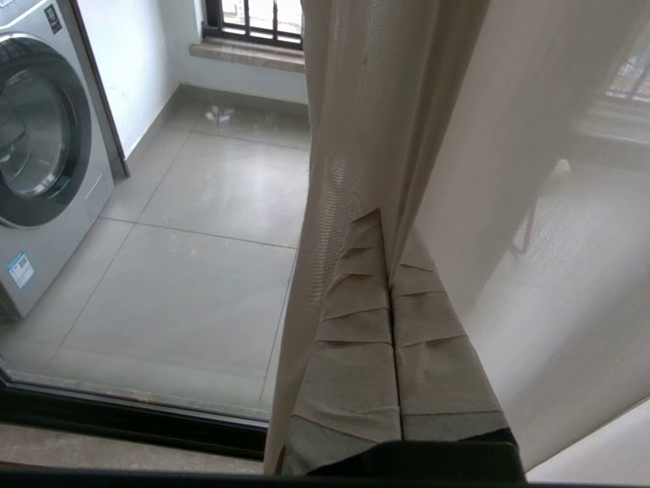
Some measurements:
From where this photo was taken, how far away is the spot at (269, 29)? Approx. 1923 mm
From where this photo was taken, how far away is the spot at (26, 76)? Approx. 1083 mm
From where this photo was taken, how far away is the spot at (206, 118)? Approx. 1956 mm
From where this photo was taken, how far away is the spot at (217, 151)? Approx. 1827 mm
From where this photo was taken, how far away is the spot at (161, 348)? Approx. 1268 mm
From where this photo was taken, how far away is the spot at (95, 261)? Approx. 1440 mm
